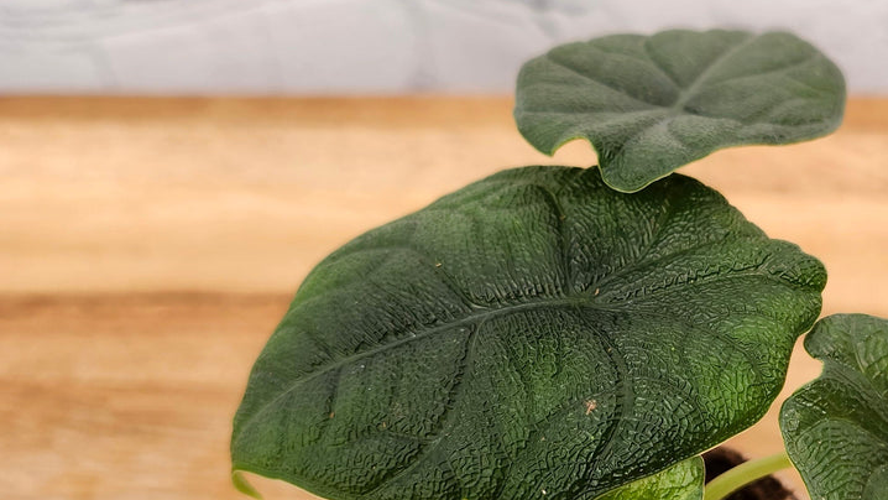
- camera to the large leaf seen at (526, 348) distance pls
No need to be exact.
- Approx. 296 millimetres.
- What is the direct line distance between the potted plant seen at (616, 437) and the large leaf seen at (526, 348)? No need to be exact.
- Approx. 25 millimetres.
